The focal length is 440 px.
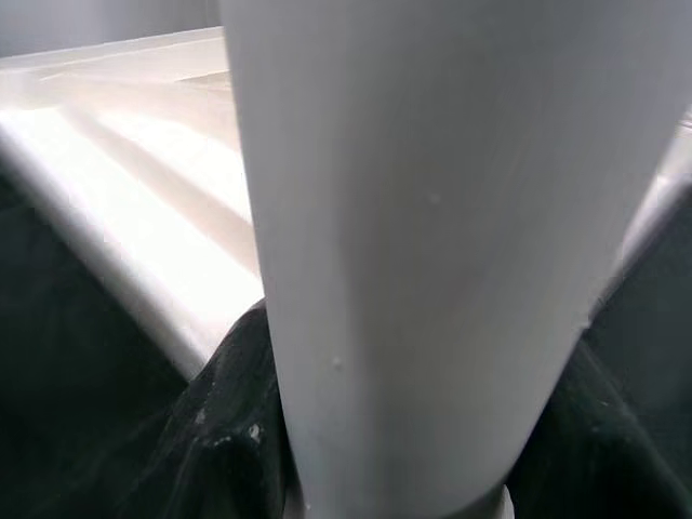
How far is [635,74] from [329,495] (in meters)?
0.065

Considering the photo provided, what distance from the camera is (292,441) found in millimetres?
63

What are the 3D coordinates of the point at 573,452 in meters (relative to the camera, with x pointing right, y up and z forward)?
(0.029, -0.025, 0.056)

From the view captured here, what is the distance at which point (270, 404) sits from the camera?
5.8cm

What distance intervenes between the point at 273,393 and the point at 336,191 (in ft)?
0.093

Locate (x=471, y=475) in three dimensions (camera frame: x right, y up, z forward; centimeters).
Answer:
(1.7, -3.0, 5.8)

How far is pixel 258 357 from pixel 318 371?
12 millimetres

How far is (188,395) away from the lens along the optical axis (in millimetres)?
60

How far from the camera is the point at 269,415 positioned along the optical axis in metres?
0.058

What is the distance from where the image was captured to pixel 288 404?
0.060 metres

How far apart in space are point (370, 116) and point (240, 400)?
1.55 inches

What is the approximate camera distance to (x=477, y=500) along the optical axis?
61 millimetres

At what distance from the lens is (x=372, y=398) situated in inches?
2.11

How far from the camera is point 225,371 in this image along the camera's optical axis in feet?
0.203

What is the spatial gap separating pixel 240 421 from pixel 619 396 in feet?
0.164

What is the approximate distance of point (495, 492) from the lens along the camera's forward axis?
62 millimetres

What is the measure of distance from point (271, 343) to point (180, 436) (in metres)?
0.016

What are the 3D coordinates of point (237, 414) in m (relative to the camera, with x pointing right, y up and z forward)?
(-0.014, -0.021, 0.056)
